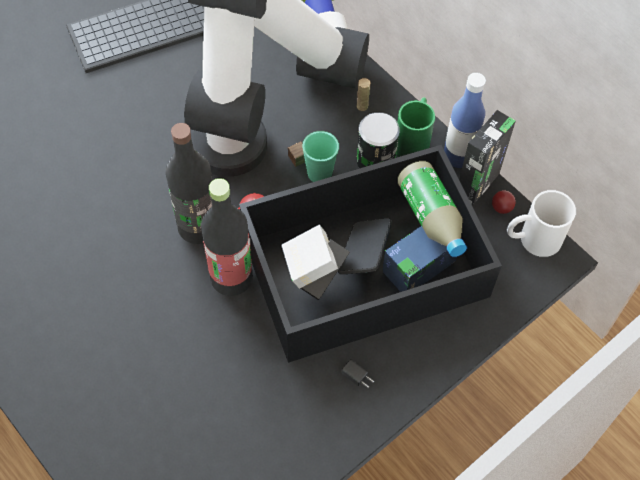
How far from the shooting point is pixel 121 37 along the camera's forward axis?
2.050 meters

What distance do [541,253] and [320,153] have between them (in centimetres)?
44.8

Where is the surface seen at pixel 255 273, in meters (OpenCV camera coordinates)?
(-0.116, 0.060, 1.809)

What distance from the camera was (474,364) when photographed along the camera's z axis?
1729 mm

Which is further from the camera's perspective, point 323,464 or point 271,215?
point 271,215

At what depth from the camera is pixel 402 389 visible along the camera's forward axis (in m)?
1.705

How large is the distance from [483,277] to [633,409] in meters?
0.989

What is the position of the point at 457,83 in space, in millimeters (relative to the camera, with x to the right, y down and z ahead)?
(329, -374, 2406)

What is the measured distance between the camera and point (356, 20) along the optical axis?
2.615 meters

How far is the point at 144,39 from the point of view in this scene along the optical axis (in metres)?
2.048

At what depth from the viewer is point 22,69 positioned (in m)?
2.028

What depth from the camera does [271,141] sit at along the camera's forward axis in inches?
76.78

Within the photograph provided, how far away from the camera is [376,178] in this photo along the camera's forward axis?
1808 mm

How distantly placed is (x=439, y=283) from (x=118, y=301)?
0.566 meters

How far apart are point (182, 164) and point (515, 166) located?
40.95 inches

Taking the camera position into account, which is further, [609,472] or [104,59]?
[609,472]

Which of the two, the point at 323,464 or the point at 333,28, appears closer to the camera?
the point at 323,464

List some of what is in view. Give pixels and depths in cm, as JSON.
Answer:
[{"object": "cup", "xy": [320, 151], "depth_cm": 189.3}, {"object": "charger", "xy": [355, 373], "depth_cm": 169.4}]
